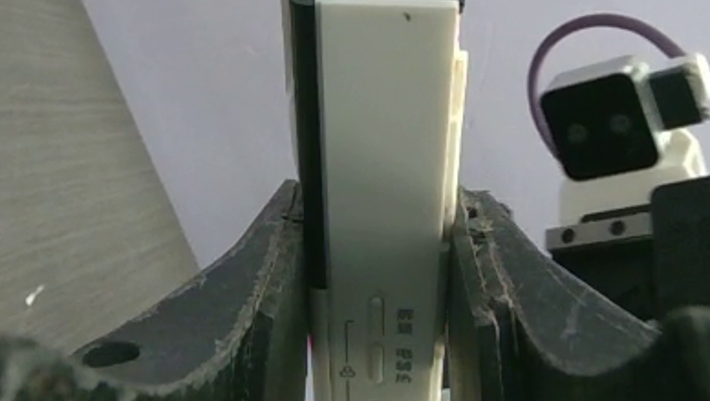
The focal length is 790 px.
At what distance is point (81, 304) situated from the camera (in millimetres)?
589

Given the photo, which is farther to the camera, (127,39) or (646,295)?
(127,39)

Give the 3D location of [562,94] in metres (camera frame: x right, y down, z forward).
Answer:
(0.082, -0.042, 0.306)

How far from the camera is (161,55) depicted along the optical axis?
839 mm

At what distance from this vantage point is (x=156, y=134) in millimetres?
845

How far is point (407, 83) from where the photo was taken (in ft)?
0.330

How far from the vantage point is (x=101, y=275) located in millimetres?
630

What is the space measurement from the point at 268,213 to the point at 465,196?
0.033 meters

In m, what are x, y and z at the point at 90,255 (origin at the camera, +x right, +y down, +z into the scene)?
(-0.201, 0.040, 0.627)

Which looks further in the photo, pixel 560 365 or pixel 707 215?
pixel 707 215

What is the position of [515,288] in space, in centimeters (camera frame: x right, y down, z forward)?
(1.9, 1.0, 9.4)

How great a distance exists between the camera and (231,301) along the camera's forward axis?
0.092 m

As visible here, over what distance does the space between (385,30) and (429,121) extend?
0.049ft

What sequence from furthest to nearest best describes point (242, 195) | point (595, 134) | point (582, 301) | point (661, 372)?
point (242, 195), point (595, 134), point (582, 301), point (661, 372)

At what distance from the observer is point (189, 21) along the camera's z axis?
0.833 meters

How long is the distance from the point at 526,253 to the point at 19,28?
2.121ft

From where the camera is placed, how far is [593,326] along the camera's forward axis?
0.267 ft

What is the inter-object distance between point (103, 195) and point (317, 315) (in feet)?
1.934

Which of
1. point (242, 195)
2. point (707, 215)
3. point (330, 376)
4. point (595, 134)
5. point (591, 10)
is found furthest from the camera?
point (242, 195)

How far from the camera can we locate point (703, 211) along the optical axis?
26.4 centimetres

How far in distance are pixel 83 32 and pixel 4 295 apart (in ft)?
1.171

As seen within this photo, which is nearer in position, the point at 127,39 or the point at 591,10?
the point at 591,10

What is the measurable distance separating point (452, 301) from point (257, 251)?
31 millimetres
